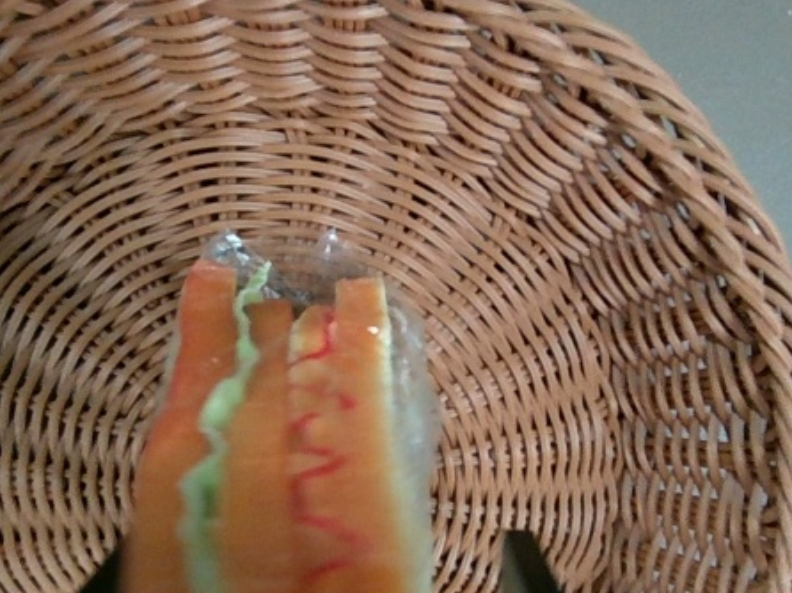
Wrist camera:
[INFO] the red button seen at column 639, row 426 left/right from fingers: Red button not found
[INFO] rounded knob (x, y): Not visible
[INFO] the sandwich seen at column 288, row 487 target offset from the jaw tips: 5 millimeters left, 34 millimeters up, 41 millimeters back
